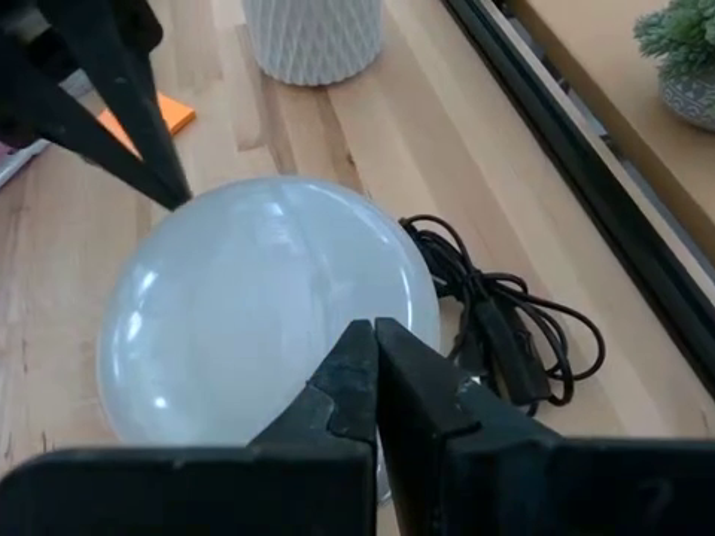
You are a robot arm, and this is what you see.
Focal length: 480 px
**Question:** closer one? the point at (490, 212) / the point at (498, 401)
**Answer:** the point at (498, 401)

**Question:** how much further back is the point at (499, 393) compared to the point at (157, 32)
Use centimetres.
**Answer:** 8.6 cm

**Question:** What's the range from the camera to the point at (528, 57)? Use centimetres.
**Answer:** 41.2 cm

